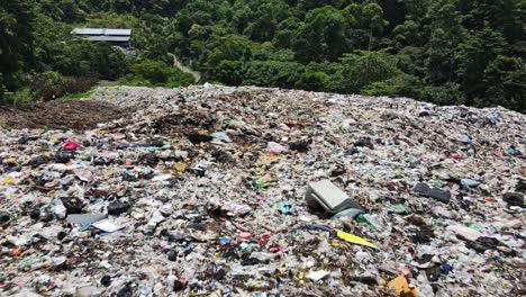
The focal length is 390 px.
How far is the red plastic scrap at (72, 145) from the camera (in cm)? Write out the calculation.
Opposite edges: (62, 144), (79, 146)
True size ≈ 23.3 cm
Size in the image = √((79 - 62)² + (146 - 144)²) = 17 px
Distance from the camera = focal length · true size / size in the image = 390 · 23.3 / 17 = 534.5 cm
